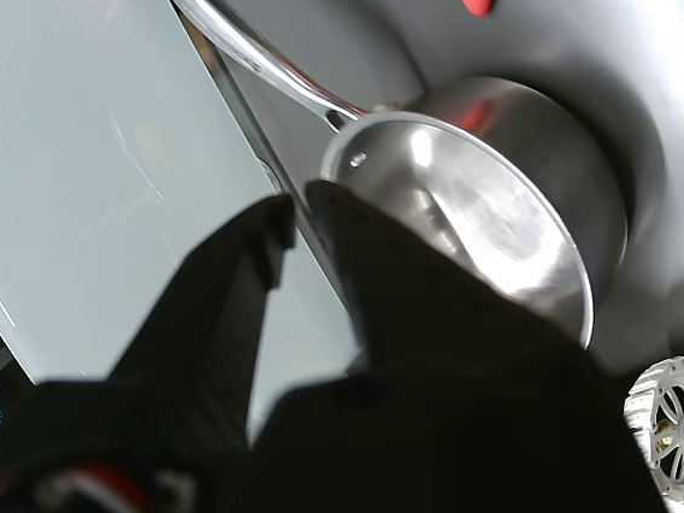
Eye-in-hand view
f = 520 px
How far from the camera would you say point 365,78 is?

16.6 inches

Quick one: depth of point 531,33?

11.3 inches

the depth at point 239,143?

23.3 inches

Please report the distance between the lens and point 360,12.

14.8 inches

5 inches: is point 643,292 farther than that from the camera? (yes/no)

yes

